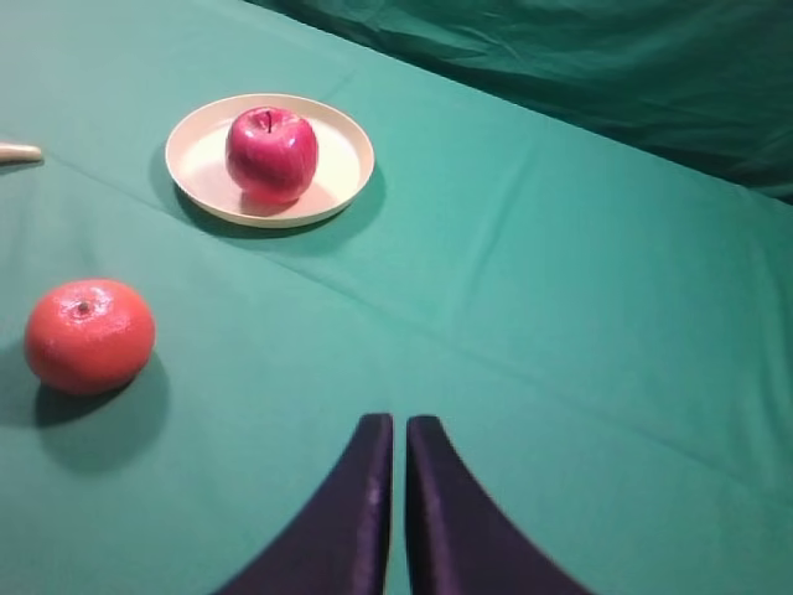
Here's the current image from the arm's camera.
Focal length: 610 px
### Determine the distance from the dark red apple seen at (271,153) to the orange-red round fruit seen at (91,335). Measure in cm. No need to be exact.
20

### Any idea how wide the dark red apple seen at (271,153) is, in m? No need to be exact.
0.07

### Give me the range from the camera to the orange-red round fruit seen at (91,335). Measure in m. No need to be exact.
0.37

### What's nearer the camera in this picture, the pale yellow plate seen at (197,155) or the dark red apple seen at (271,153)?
dark red apple

